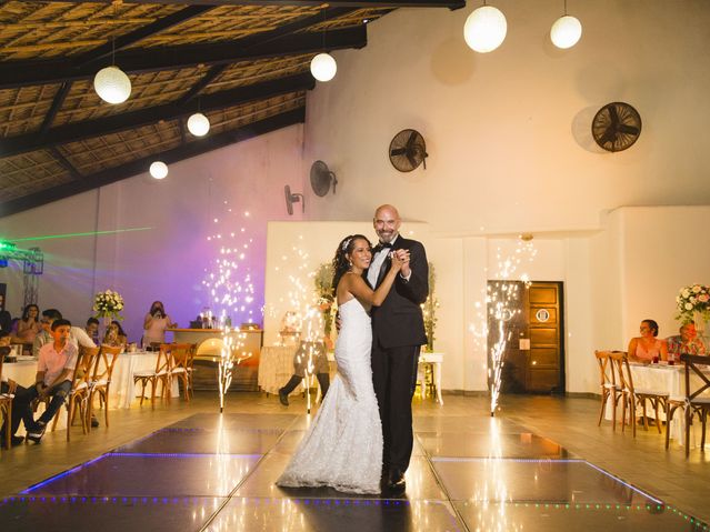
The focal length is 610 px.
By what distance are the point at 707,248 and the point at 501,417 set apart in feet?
13.6

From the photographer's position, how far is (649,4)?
31.2ft

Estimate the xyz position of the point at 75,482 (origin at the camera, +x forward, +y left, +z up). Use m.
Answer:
(3.61, 1.66, -1.29)

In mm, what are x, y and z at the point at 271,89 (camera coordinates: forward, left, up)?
(11989, 1641, 3479)

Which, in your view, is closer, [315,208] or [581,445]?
[581,445]

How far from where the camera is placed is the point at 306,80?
41.7 feet

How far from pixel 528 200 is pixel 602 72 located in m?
2.27

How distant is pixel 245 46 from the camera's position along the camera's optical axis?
906 centimetres

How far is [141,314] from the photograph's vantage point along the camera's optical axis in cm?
1283

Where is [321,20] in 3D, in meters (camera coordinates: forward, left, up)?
(9.47, 0.52, 3.82)

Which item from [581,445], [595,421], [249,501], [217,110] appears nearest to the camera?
[249,501]

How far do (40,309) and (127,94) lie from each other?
8.14m

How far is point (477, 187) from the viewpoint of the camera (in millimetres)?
10101

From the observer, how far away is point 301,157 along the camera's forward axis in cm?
1437

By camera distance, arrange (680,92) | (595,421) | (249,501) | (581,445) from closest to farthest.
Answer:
1. (249,501)
2. (581,445)
3. (595,421)
4. (680,92)

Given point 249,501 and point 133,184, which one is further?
point 133,184

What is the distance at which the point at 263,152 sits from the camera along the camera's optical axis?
14153 millimetres

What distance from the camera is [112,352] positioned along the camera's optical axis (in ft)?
20.3

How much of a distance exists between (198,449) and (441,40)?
8.27m

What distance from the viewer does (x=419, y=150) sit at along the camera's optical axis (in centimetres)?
1053

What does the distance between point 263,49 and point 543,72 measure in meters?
4.44

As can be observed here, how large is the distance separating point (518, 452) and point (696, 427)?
2571 millimetres

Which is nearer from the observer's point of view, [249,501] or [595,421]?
[249,501]
